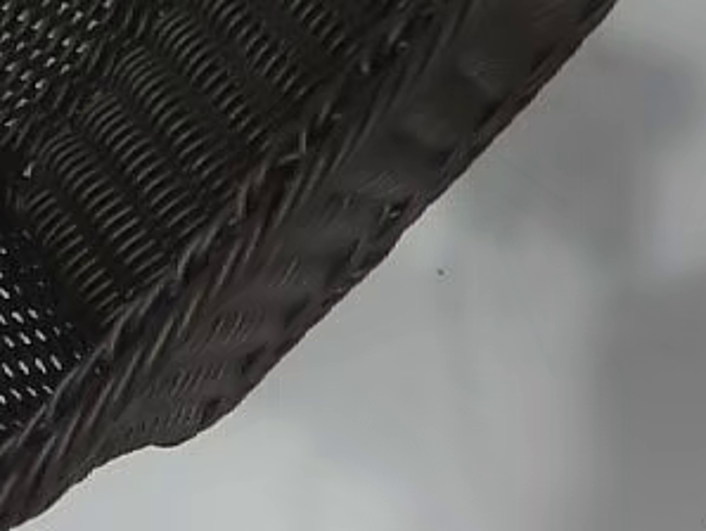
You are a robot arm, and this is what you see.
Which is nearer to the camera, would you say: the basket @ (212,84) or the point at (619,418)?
The point at (619,418)
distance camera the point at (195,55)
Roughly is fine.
15 in
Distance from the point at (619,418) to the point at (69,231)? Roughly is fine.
7 in
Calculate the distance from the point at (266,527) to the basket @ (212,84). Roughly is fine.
5 in
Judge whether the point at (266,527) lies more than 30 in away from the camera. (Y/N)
N
